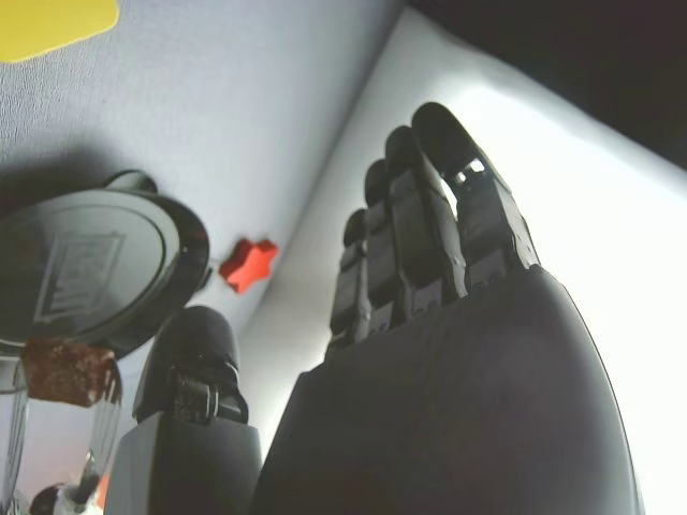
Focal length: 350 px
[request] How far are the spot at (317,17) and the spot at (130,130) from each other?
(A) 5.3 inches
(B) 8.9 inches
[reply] A
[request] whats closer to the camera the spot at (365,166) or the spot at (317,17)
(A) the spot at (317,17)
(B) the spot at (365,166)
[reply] A
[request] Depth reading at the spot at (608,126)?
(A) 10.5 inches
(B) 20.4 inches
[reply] A
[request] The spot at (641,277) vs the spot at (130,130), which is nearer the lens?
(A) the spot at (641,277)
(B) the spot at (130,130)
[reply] B
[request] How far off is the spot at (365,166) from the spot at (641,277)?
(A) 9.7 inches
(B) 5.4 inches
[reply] A
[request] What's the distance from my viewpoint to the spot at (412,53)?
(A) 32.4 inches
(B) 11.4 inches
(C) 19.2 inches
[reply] B
